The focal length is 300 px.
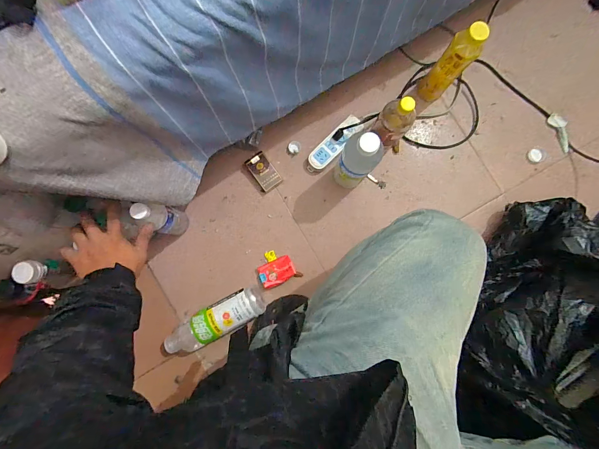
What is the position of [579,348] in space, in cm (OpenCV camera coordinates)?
(54.4, 24.1, 57.9)

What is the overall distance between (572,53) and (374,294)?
84.3cm

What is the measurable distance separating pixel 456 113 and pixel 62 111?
0.799 metres

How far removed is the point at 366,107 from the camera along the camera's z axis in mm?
785

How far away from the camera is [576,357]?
23.12 inches

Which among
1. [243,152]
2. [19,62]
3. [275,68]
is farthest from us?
[243,152]

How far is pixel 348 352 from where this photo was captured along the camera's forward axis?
1.268ft

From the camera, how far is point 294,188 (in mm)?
761

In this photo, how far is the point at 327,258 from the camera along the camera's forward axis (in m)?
0.742

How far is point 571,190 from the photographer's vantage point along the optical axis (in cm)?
72.4

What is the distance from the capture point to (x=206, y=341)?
2.217ft

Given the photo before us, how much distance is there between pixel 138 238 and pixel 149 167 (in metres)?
0.142

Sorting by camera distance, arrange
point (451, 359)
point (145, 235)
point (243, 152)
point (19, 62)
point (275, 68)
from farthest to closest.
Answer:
point (243, 152) > point (145, 235) > point (275, 68) > point (451, 359) > point (19, 62)

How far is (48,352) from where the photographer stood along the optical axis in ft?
1.018

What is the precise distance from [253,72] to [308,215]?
37.5cm

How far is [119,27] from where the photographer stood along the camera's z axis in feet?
1.092

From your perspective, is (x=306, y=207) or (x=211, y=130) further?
(x=306, y=207)

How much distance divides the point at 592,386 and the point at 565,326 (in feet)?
0.509

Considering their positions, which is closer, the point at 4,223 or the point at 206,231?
the point at 4,223

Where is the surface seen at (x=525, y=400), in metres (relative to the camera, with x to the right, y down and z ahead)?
(0.385, 0.301, 0.507)

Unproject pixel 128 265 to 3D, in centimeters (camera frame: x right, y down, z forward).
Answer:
(-30.6, 7.3, 53.2)

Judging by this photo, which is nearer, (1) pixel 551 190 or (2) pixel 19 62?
(2) pixel 19 62

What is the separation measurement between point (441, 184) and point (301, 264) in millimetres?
410
